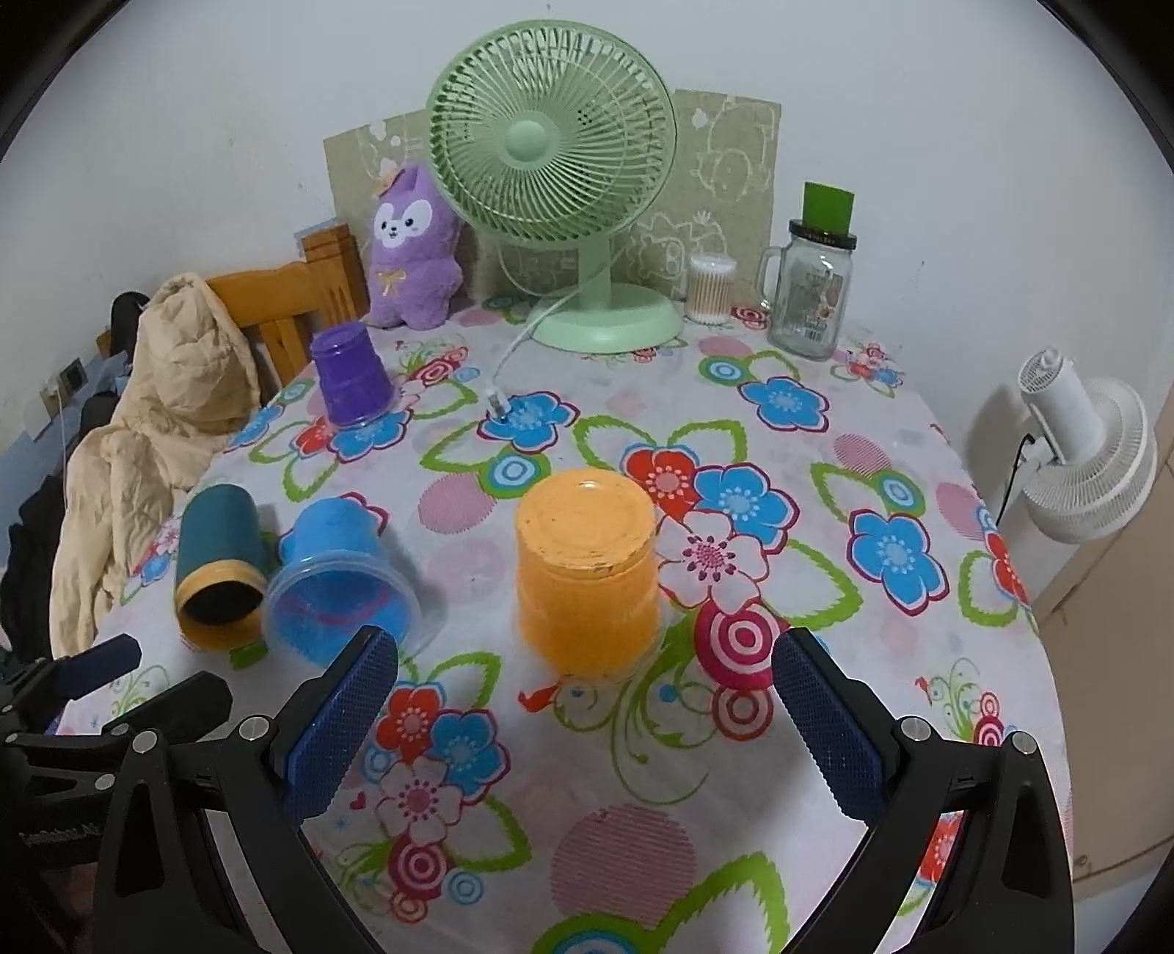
Q: If the aim is to nudge the purple plush toy so it ends up further from the orange cup located at (587, 569), should the gripper contact the purple plush toy on its left or right side from the camera's perspective?
A: right
Q: Suppose the lens faces south horizontally: is the purple cup located at (351, 379) more to the east or west of the image centre?
A: east
Q: If something is placed just left of the orange cup located at (587, 569) in the picture, is it on the side of the orange cup located at (587, 569) that faces the purple plush toy?
A: yes
Q: If each object's y is its pixel distance from the top edge of the image, which is farther from zero, the orange cup located at (587, 569) or the purple plush toy?
A: the orange cup
Q: To guide a person at the camera from the green fan to the purple cup located at (351, 379), do I say go right or left?
A: left
Q: If the rule is 'grab the purple cup located at (351, 379) unless it is farther from the camera than the orange cup located at (587, 569)', should the purple cup located at (351, 379) be grabbed?
A: no
